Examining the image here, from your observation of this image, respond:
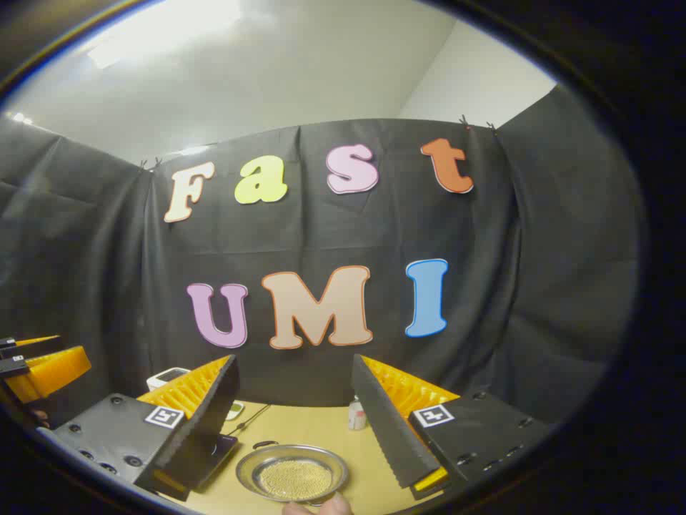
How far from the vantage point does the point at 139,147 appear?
162.7 cm

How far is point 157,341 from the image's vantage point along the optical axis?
0.746m

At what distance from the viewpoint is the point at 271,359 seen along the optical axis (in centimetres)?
75.8

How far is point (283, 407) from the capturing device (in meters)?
0.733

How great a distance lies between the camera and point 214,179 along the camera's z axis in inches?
32.82

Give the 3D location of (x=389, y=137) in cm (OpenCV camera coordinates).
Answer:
(21.9, -56.4, 83.4)

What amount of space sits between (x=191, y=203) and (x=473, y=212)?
1.177 meters

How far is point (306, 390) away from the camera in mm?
749

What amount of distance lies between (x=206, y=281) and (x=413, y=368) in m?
0.901

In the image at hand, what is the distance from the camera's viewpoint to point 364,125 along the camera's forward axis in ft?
2.790

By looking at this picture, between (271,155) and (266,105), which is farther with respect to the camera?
(266,105)

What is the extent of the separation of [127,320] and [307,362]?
0.857 meters

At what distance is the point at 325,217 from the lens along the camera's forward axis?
2.652 feet

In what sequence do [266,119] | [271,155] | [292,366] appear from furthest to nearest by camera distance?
[266,119], [271,155], [292,366]

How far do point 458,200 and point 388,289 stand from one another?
47.8 cm

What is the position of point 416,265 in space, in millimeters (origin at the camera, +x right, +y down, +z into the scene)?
(263, 31, 779)

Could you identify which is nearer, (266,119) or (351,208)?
(351,208)

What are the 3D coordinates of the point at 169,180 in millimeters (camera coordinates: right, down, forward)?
(-831, -452, 834)

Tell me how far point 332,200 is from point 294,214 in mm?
151

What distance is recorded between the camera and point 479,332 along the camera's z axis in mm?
753

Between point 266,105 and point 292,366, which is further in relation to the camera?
point 266,105

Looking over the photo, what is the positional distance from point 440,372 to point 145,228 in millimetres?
1511

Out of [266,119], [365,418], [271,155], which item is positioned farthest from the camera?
[266,119]
